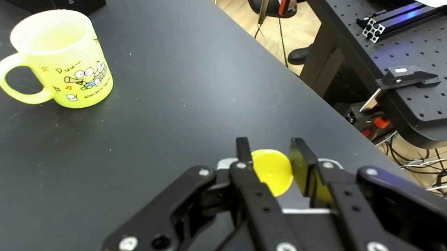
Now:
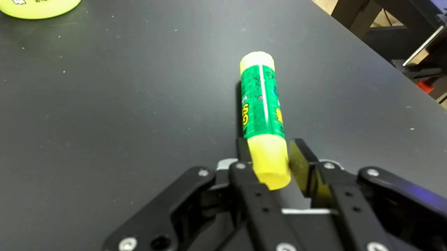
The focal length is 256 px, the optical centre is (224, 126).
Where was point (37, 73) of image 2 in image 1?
[92, 152]
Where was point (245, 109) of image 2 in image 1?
hidden
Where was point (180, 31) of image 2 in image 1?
[187, 106]
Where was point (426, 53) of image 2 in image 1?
[375, 102]
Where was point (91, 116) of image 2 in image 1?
[134, 182]
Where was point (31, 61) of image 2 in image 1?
[87, 143]
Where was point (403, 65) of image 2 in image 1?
[360, 111]
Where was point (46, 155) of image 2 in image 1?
[109, 214]
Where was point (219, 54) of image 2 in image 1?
[217, 122]
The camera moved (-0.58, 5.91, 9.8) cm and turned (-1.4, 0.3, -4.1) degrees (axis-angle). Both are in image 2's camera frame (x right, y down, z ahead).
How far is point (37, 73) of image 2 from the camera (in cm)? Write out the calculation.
In image 1: (92, 152)
Lens distortion: small
Corrected for the turn = (92, 152) rotated by (1.4, -0.3, 4.1) degrees = (89, 136)
Parallax in y = 136 - 73 = 63 px
Pixels from centre = 136 - 126 = 10 px
Depth = (focal length * move down - pixels from centre * move ahead) / parallax = (256 * 5.91 - 10 * 9.8) / 63 = (1512.96 - 98) / 63 = 1414.96 / 63 = 22.5 cm
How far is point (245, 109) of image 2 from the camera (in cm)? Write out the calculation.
In image 1: hidden, so can't triangulate
Depth by eye: about 20.1 cm
